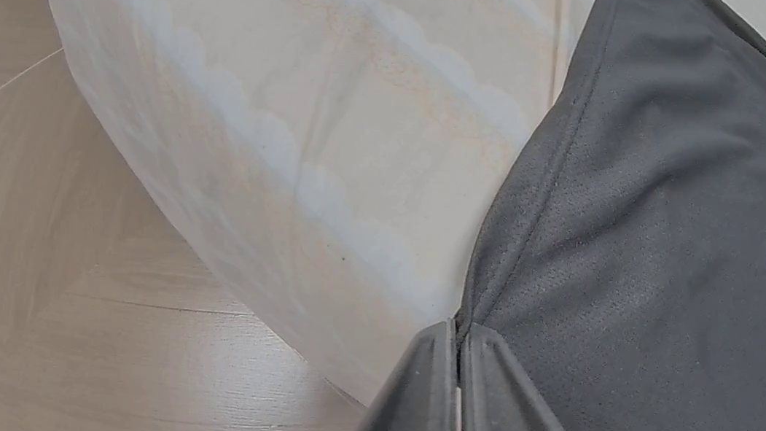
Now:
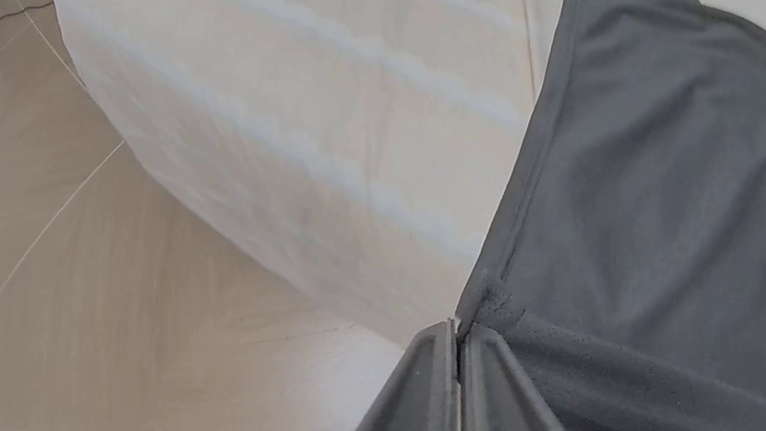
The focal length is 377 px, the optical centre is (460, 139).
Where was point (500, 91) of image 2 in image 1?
[511, 93]
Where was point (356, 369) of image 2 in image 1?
[248, 365]
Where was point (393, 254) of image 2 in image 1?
[312, 272]
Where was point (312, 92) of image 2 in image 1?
[264, 21]
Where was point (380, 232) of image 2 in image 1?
[300, 239]
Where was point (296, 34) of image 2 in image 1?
out of view
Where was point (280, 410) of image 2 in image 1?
[155, 388]
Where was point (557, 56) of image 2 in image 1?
[586, 73]
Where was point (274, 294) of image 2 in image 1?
[179, 257]
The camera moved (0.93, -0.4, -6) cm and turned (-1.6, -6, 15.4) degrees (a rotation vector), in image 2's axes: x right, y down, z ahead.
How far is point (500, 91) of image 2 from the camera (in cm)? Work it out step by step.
Same point in image 1: (511, 93)
Lens distortion: small
Corrected for the turn = (511, 93) rotated by (1.6, 6, -15.4) degrees = (536, 64)
Parallax in x = 536 - 500 = 36 px
Pixels from centre = 536 - 460 = 76 px
Depth = (focal length * move right - pixels from centre * move ahead) / parallax = (377 * 0.93 - 76 * (-6)) / 36 = (350.61 - (-456)) / 36 = 806.61 / 36 = 22.4 cm
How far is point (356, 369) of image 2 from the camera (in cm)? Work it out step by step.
Same point in image 1: (248, 365)
Lens distortion: too large to triangulate
Estimated depth ~ 47.7 cm
